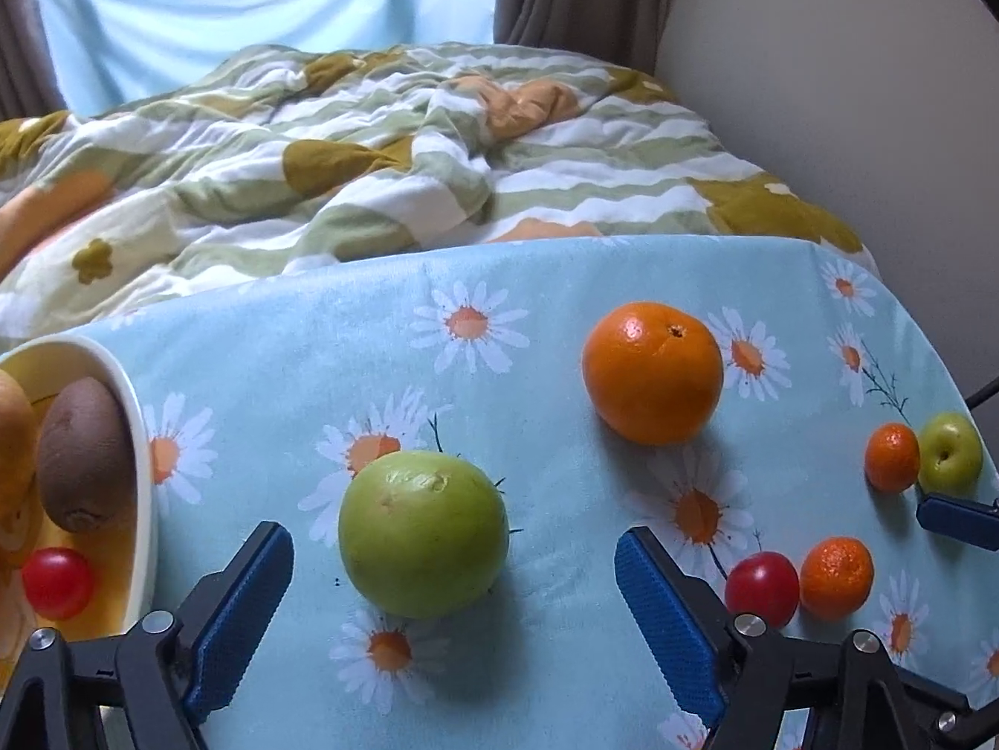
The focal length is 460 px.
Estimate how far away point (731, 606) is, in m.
0.134
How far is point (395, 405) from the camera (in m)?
0.186
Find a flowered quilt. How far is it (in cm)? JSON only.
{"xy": [288, 163], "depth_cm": 50.5}
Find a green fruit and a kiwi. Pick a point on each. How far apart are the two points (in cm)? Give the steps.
Green fruit: at (424, 526), depth ≈ 11.8 cm
Kiwi: at (85, 449), depth ≈ 12.8 cm
Gap in the image plane ≈ 13.0 cm
Depth gap = 12.8 − 11.8 = 1.0 cm
Straight-line distance = √(gap in the image plane² + depth gap²) = √(13.0² + 1.0²) = 13.0 cm
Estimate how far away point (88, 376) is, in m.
0.156
